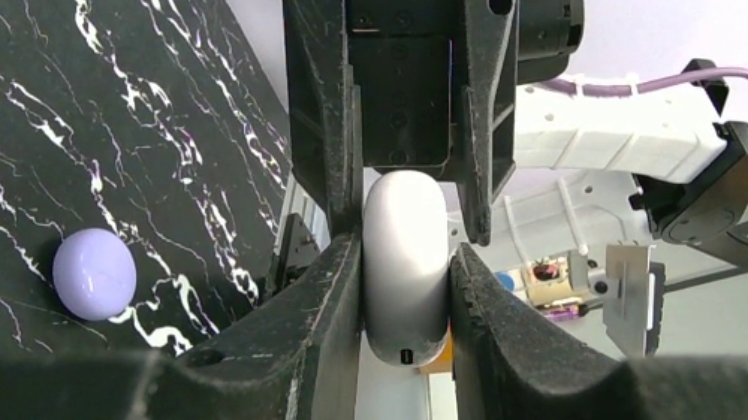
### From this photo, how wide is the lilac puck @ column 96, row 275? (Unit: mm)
Around 43mm across.

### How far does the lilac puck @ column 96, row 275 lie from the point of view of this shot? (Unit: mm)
I'd estimate 303mm.

